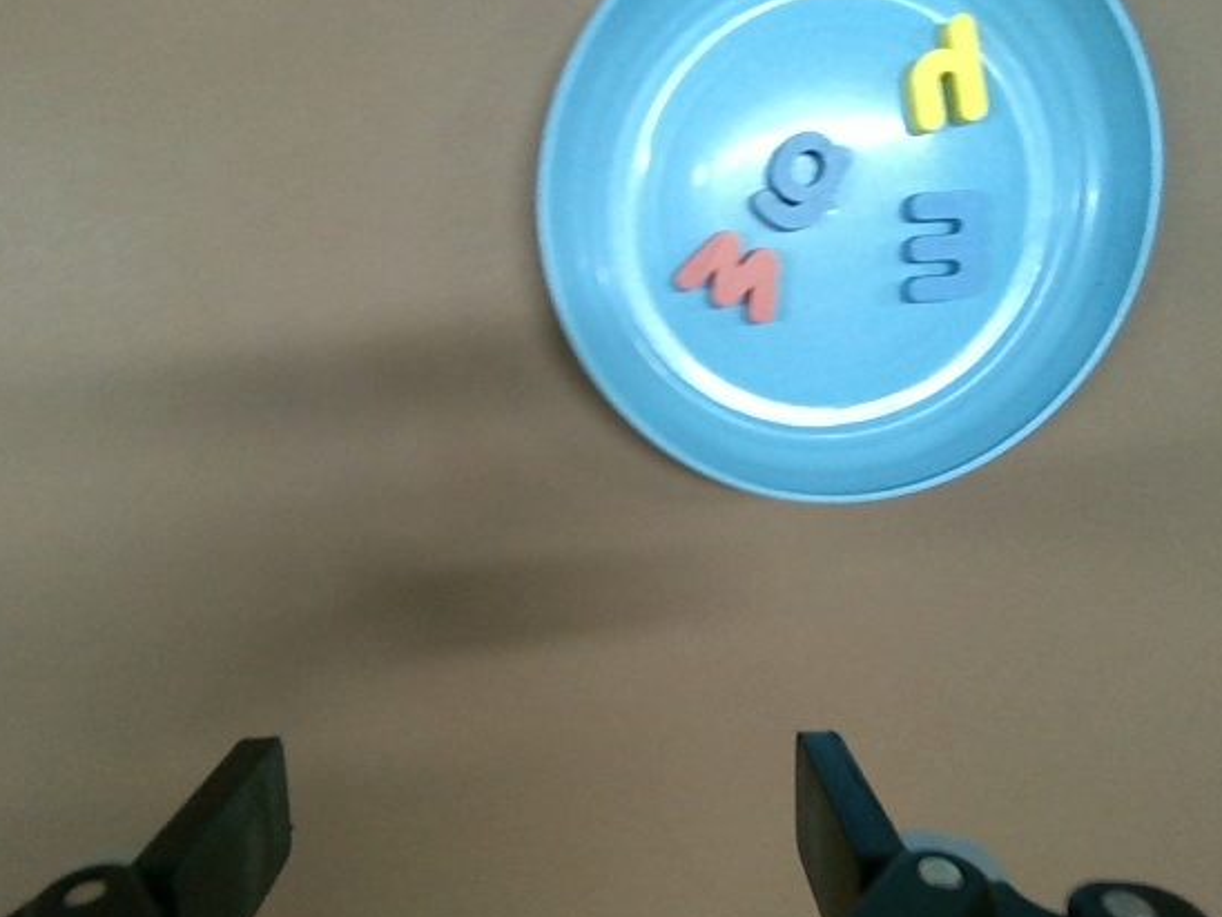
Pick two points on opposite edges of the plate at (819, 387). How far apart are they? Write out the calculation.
True span ≈ 19.8 cm
Opposite edges: (538, 197), (1160, 197)
Apparent span = 1160 − 538 = 622 px
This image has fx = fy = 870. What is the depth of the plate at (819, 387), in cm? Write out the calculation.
Depth = focal length × true span ÷ apparent span = 870 × 19.8 ÷ 622 = 27.7 cm
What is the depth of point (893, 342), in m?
0.304
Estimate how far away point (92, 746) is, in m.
0.346
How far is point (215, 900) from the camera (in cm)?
12.0
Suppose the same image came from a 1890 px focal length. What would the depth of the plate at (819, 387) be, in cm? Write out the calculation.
Depth = focal length × true span ÷ apparent span = 1890 × 19.8 ÷ 622 = 60.2 cm
